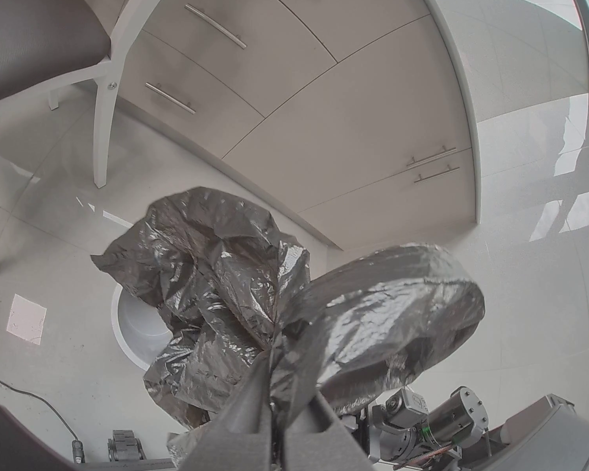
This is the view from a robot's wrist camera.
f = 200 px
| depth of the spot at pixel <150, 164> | 53.7 centimeters |
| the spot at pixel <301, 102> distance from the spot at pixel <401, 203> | 50.5 centimeters |
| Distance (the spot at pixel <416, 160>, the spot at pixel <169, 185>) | 76.2 centimeters |
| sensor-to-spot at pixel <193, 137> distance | 54.0 centimeters |
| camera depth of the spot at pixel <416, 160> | 54.1 centimeters |
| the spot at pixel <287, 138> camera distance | 53.9 centimeters |
